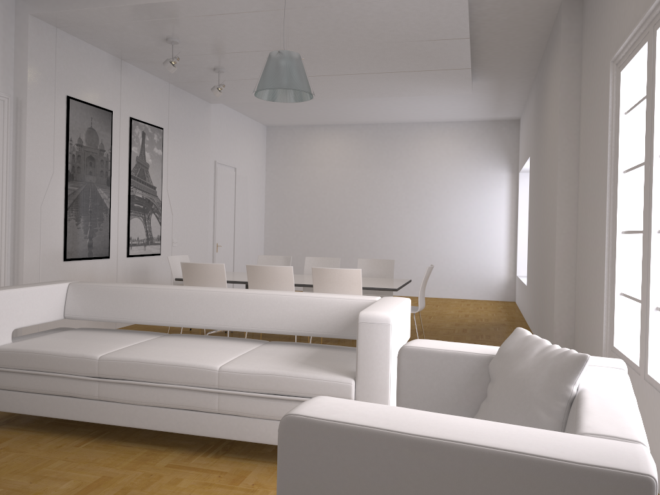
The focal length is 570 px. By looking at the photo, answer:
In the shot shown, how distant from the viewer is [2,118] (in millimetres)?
5511

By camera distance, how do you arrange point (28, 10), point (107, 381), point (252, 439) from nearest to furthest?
1. point (252, 439)
2. point (107, 381)
3. point (28, 10)

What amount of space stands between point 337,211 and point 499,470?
1082cm

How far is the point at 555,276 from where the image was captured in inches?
213

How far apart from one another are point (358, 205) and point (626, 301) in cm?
825

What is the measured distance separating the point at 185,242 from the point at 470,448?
7.95 meters

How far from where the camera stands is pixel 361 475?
124 cm

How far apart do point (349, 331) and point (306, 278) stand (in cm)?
297

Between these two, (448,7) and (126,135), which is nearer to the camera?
(448,7)

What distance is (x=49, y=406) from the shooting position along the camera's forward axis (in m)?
3.37

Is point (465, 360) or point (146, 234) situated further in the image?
point (146, 234)

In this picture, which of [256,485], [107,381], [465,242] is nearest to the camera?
[256,485]

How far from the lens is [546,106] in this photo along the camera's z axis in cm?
646

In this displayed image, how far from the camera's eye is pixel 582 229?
5057 millimetres

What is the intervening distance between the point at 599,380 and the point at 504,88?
775 centimetres

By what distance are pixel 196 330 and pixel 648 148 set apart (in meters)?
5.43

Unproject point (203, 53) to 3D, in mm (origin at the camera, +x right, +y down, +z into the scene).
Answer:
(-1486, -2140, 6707)

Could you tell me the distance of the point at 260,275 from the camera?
5477 mm

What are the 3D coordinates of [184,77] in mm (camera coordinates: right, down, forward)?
(-1995, -2157, 7809)

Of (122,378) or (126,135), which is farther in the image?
(126,135)

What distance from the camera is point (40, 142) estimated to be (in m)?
5.77

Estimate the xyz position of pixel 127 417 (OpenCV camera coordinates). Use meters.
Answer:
(-1.14, 1.03, 3.23)

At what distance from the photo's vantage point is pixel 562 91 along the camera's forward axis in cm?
540
